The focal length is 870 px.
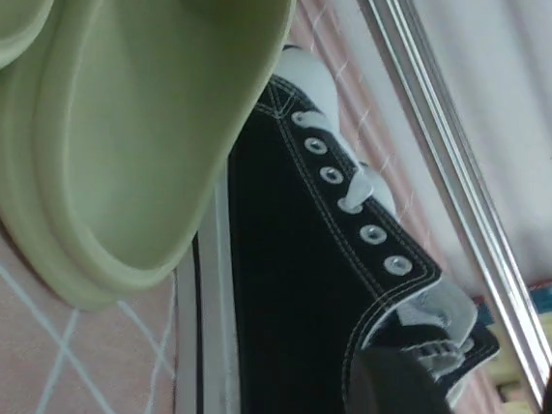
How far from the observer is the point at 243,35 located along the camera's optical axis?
354 millimetres

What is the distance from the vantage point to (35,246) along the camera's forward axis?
24.3 centimetres

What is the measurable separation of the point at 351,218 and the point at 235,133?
0.188 feet

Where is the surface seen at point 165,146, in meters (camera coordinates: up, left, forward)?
(0.022, 0.040, 0.315)

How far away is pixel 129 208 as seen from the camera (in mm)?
283

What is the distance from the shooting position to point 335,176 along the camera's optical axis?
36.3cm

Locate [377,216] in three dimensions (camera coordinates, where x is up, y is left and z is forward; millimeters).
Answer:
(-4, -39, 353)

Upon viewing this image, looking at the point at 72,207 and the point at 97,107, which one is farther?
the point at 97,107

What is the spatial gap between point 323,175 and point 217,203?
4.5cm

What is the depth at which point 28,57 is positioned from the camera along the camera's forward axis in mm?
246

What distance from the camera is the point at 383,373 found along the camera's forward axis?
0.358 ft

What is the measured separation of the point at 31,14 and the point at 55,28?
0.017 meters

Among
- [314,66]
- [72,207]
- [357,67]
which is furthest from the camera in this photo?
[357,67]

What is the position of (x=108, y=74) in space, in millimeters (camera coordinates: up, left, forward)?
(46, 58, 299)

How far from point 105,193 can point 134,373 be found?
0.066m

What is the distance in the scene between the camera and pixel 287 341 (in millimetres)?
317

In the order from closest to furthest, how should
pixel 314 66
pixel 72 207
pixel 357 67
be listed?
pixel 72 207, pixel 314 66, pixel 357 67

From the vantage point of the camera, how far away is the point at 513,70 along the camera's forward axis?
0.818m

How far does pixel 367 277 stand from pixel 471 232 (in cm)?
44.6

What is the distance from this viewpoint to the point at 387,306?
1.038 feet

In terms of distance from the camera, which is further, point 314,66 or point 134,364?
point 314,66

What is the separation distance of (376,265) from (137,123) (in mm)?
102

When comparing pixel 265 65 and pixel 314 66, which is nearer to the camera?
pixel 265 65
